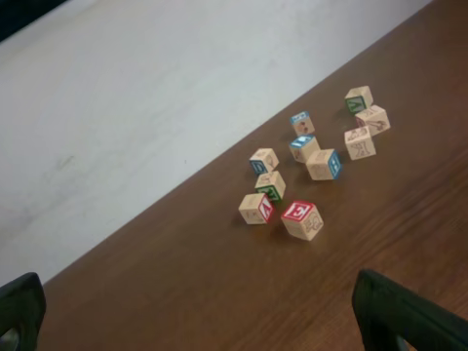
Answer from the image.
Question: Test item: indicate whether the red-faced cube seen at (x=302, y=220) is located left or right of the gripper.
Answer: right

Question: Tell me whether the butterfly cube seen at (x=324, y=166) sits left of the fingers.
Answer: no

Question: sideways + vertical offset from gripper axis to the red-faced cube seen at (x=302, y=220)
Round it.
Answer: right 4 in / down 5 in

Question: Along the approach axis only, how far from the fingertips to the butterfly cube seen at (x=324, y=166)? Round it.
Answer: 12 in

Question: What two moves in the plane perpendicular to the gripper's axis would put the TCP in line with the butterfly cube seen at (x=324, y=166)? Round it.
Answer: right 6 in / down 4 in

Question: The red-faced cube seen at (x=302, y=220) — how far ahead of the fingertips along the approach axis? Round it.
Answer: 9 in

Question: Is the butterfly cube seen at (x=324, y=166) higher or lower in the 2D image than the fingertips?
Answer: higher

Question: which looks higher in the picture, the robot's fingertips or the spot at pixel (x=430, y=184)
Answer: the spot at pixel (x=430, y=184)

